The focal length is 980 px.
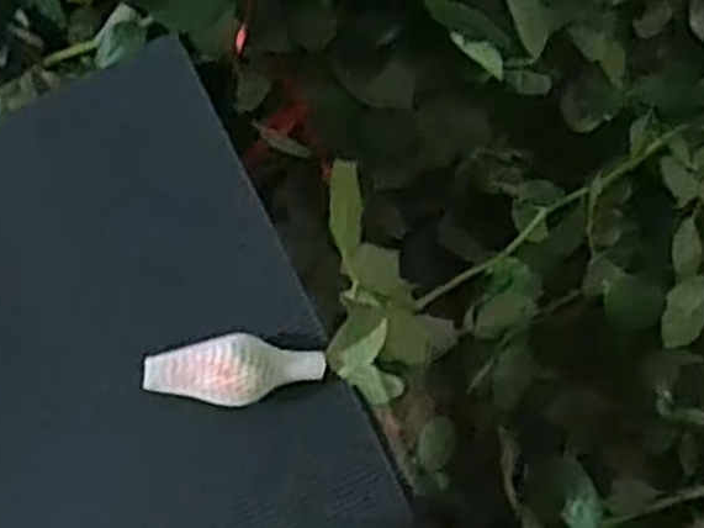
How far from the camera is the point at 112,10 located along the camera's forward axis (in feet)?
1.78

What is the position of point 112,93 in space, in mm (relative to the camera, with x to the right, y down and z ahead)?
(-126, -90, 518)

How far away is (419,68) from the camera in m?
0.63

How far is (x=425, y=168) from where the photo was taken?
2.166 ft

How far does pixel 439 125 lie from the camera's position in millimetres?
647

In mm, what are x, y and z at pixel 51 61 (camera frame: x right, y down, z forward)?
(-162, -109, 528)

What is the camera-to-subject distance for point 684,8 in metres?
0.69

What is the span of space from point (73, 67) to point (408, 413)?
12.71 inches

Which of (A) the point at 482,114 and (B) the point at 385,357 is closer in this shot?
(B) the point at 385,357

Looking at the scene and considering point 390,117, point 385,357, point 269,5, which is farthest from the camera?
point 390,117

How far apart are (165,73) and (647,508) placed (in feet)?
1.25

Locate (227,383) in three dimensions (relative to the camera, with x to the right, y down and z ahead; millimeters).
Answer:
(-58, 55, 456)

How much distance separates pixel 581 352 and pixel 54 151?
0.38 m

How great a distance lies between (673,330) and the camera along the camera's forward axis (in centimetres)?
60.6

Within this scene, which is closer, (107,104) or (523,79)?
(107,104)

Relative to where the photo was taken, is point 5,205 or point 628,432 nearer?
point 5,205

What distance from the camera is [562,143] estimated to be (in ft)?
2.28

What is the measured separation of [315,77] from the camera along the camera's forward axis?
2.035 feet

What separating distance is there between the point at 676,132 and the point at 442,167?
0.16m

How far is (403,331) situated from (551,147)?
25.6cm

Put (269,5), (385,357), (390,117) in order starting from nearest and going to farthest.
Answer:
1. (385,357)
2. (269,5)
3. (390,117)

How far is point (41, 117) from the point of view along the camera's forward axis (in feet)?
1.71

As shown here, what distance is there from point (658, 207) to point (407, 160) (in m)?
0.19
